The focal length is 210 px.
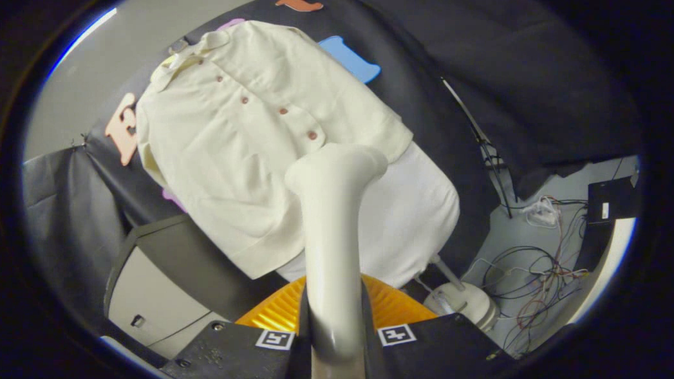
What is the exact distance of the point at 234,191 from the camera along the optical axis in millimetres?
315

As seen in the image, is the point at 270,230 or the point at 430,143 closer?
the point at 270,230

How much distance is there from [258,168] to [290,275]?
0.682 feet

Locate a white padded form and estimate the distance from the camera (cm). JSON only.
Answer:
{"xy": [415, 218], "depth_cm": 32.4}

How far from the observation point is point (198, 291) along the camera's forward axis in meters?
0.201

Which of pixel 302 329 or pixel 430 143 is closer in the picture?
pixel 302 329

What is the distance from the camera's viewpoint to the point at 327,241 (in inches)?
4.78

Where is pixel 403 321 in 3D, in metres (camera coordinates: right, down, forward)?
(0.032, 0.073, 0.079)

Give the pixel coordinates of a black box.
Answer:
(611, 199)

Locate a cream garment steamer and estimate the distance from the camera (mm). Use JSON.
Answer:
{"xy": [331, 237], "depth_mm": 122}

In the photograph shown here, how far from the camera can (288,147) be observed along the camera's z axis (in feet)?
1.054

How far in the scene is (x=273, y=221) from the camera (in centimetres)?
31.2

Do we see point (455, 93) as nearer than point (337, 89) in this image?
No

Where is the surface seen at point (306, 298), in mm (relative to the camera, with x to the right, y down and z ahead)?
(-18, 73, 108)

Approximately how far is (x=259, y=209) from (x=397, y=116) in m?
0.305

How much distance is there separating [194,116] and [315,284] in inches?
15.69

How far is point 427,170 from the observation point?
0.330 m

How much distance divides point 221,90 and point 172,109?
12.5cm

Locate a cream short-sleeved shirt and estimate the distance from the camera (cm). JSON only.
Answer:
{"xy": [241, 141], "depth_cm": 32.2}

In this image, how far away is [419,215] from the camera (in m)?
0.324

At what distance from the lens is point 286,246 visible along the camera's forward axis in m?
0.315

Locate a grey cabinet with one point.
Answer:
(158, 282)
